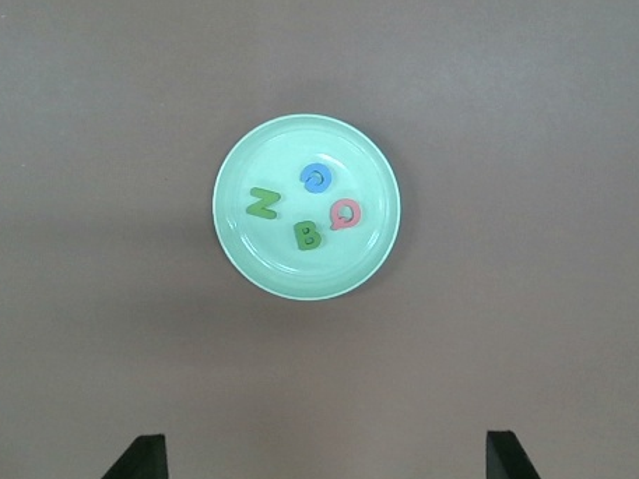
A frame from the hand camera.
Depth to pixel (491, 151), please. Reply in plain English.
Close to 22.4 inches.
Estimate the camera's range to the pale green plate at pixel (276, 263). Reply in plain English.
About 23.9 inches.
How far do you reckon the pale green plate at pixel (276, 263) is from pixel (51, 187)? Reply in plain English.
My estimate is 10.4 inches.
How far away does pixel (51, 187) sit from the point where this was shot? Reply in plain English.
It's 24.6 inches away.
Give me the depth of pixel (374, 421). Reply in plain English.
It's roughly 25.0 inches from the lens.
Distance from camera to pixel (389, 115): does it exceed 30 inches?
No.
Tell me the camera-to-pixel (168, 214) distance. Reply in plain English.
Pixel (168, 214) sits about 24.3 inches away.
